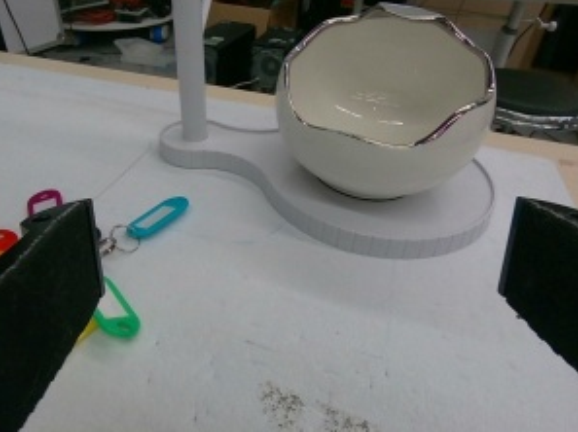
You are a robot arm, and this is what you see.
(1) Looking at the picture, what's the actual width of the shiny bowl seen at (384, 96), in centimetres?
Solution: That'd be about 12.8 centimetres.
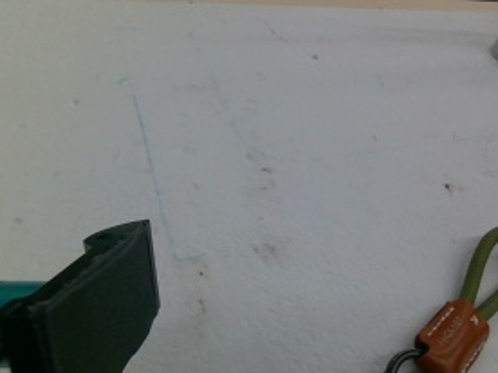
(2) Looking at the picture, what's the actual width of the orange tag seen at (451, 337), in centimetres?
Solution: That'd be about 2.4 centimetres.
